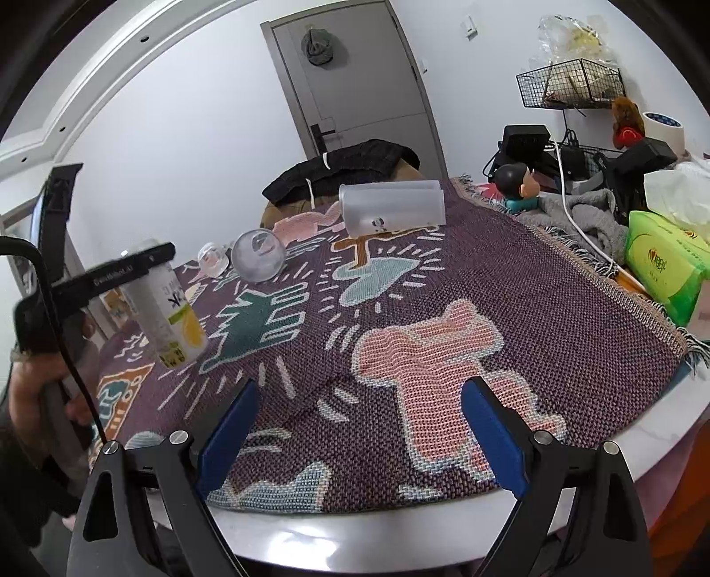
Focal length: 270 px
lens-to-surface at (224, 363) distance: 25.7 cm
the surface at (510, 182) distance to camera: 31.5 cm
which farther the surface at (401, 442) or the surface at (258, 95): The surface at (258, 95)
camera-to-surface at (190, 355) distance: 23.0 cm
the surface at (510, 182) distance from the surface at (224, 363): 42.8 cm
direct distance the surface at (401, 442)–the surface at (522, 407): 7.4 cm
